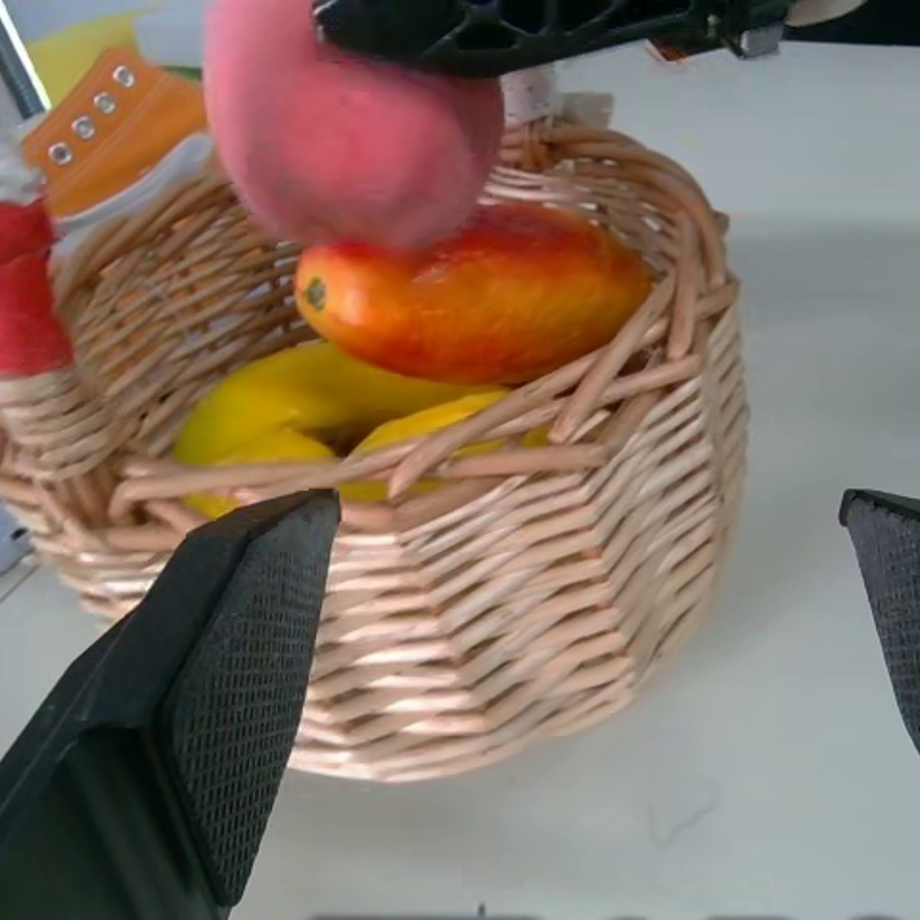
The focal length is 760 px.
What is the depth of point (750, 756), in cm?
19.6
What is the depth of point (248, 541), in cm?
7.8
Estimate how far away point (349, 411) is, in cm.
25.4
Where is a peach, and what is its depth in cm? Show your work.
Position in the image: (353, 115)
Edge pixels: (207, 118), (502, 130)
Apparent size = √((502 − 207)² + (130 − 118)²) = 295 px
True size ≈ 6.0 cm
Depth = focal length × true size ÷ apparent size = 760 × 6.0 ÷ 295 = 15.5 cm
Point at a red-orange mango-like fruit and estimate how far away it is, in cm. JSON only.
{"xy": [476, 296], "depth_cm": 19.2}
